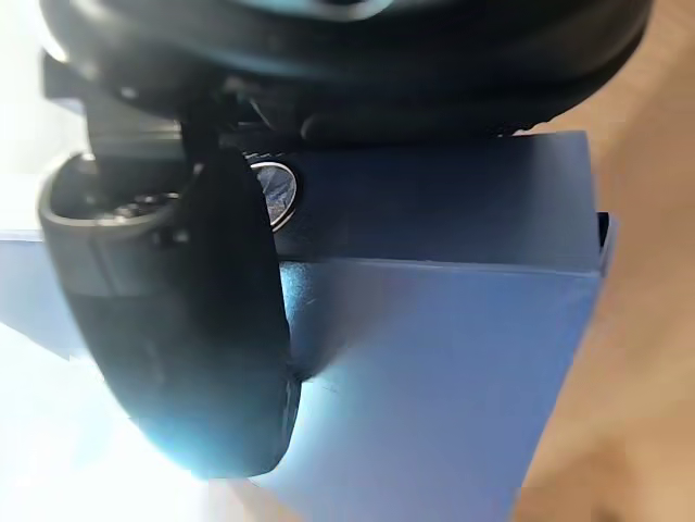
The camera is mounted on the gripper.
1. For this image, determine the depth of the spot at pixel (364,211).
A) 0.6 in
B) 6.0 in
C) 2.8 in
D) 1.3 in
C)
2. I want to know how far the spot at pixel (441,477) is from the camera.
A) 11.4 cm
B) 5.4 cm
A)
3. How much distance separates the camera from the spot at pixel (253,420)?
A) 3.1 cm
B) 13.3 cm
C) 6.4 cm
C)
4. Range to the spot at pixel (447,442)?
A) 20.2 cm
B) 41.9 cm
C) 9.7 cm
C)
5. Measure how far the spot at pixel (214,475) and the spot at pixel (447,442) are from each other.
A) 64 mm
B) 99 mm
A)
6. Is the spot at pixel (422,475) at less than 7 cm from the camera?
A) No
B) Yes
A)
